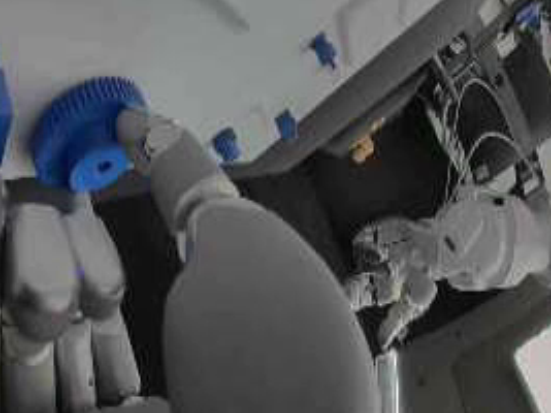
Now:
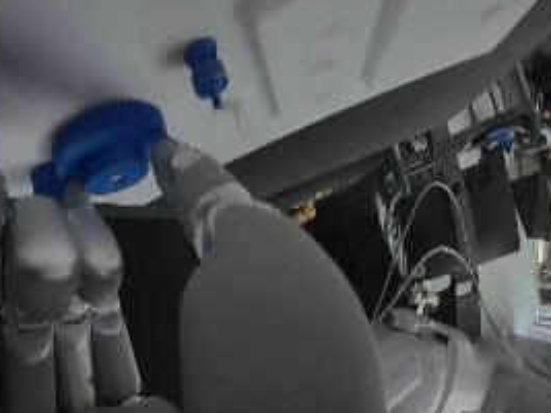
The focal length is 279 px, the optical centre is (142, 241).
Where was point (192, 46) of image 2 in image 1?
[316, 39]
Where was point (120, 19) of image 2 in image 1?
[292, 34]
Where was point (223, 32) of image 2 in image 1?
[329, 28]
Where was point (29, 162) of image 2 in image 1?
[216, 128]
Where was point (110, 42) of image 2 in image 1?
[285, 46]
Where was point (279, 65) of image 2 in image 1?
[353, 36]
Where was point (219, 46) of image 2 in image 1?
[326, 35]
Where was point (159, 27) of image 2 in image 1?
[305, 34]
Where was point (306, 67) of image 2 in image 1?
[366, 31]
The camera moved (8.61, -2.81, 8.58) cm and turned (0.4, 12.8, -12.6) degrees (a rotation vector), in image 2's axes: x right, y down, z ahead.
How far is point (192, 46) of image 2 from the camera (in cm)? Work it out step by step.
In image 1: (316, 39)
Lens distortion: too large to triangulate
Depth ≈ 9.1 cm
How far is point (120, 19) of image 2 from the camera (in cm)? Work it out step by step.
In image 1: (292, 34)
Lens distortion: too large to triangulate
Depth ≈ 7.4 cm
